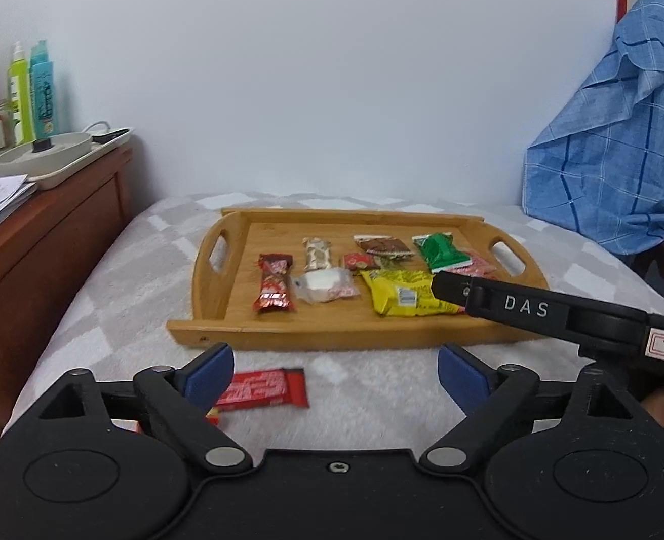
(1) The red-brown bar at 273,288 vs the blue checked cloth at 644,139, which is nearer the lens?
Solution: The red-brown bar
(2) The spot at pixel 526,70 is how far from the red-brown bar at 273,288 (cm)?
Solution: 69.4 cm
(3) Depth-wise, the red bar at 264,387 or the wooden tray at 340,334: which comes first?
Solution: The red bar
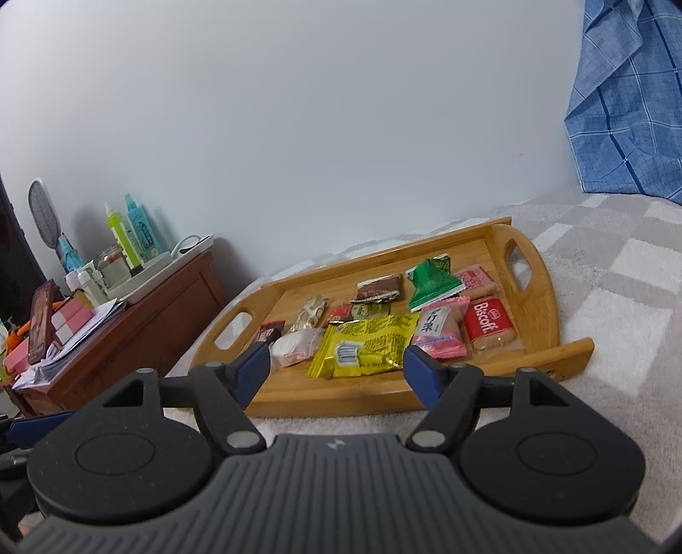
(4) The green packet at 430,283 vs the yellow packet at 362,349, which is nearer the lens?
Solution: The yellow packet
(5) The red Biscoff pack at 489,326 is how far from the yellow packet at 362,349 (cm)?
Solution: 10.2 cm
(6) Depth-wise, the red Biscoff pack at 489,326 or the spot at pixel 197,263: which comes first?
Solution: The red Biscoff pack at 489,326
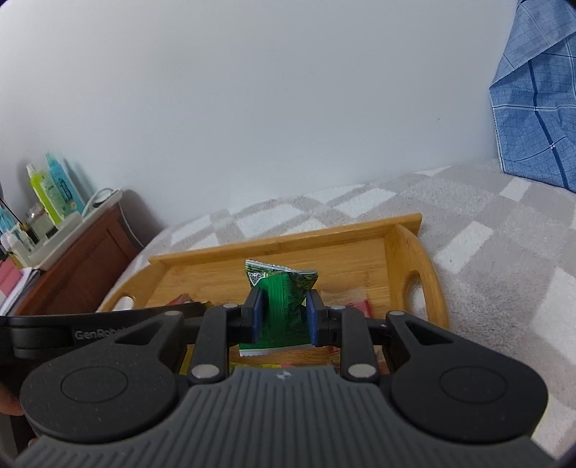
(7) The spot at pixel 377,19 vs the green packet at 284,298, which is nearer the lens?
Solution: The green packet at 284,298
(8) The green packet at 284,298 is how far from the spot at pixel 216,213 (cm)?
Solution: 44.7 cm
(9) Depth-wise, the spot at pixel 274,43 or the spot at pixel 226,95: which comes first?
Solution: The spot at pixel 274,43
